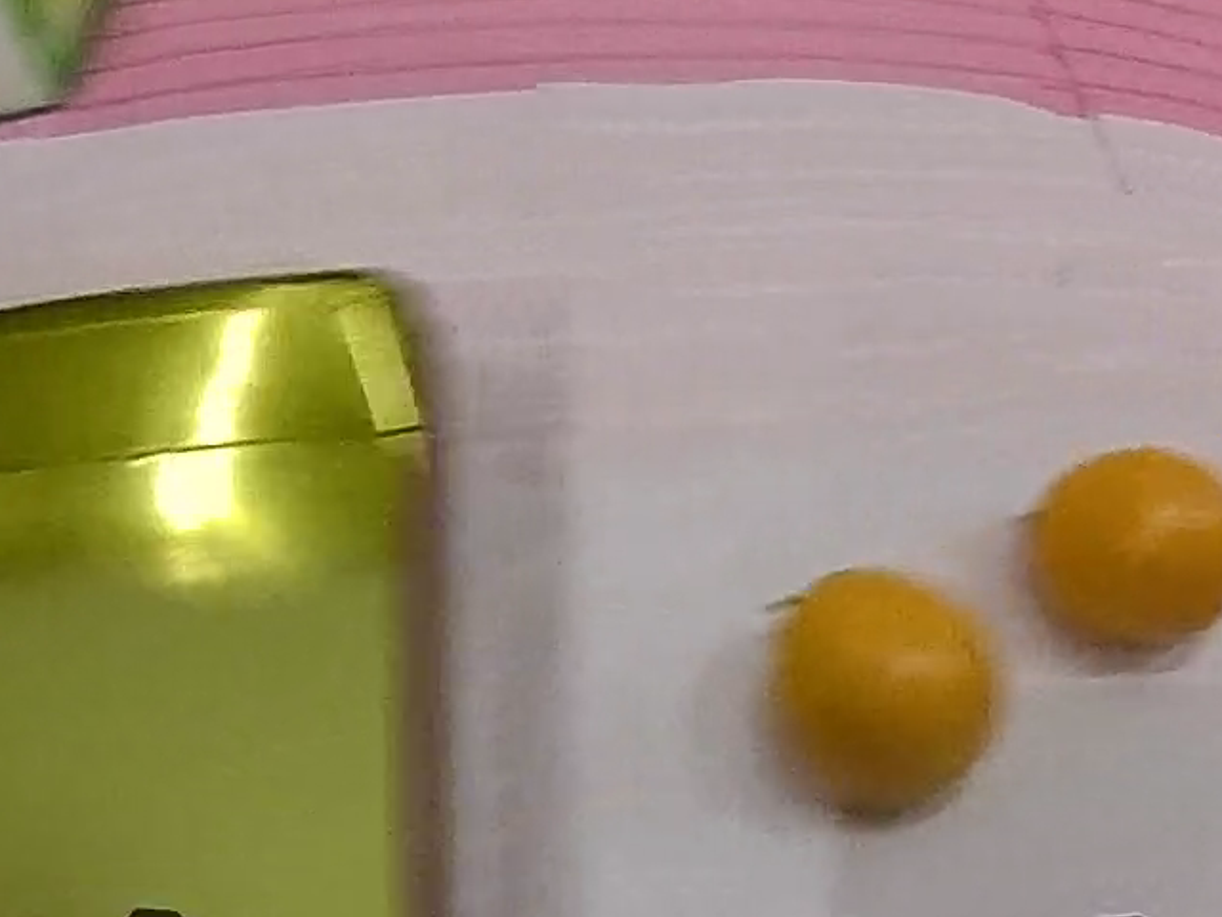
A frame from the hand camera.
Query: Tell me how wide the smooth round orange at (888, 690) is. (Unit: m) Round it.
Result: ~0.04 m
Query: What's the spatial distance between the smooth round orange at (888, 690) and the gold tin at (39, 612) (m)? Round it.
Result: ~0.16 m
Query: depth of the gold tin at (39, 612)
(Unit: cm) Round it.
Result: ~21 cm
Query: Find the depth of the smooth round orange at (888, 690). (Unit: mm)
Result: ~176 mm
